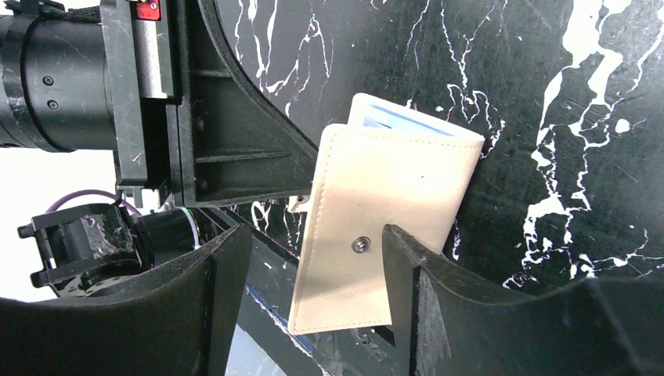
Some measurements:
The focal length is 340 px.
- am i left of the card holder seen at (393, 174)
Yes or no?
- yes
